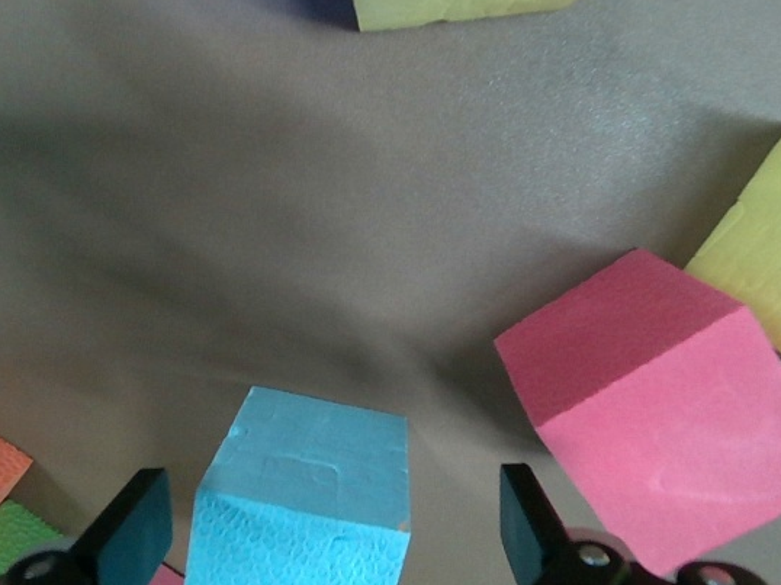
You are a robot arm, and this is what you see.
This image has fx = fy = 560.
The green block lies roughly 13.8 cm from the fingertips.
